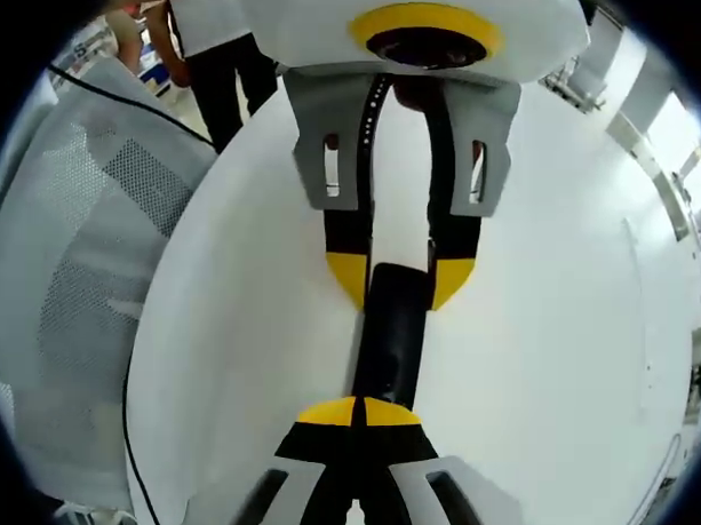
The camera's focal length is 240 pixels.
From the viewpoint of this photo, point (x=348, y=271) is 4.9 inches away.
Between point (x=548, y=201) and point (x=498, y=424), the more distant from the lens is point (x=548, y=201).
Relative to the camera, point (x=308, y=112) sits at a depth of 3.2 inches.
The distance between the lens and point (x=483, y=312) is 5.8 inches.
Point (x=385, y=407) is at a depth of 3.5 inches.
